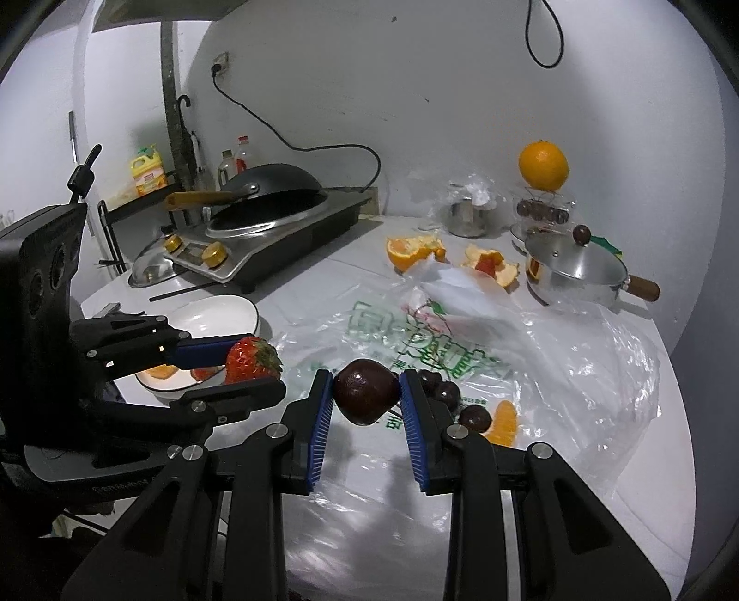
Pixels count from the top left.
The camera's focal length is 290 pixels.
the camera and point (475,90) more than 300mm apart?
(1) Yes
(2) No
1

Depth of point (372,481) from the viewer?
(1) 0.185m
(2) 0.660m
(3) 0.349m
1

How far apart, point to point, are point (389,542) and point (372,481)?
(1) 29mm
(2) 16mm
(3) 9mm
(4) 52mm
4

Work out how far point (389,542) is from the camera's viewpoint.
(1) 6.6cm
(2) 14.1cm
2

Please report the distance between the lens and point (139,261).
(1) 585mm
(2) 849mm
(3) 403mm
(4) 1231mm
1

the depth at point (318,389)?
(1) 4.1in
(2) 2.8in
1

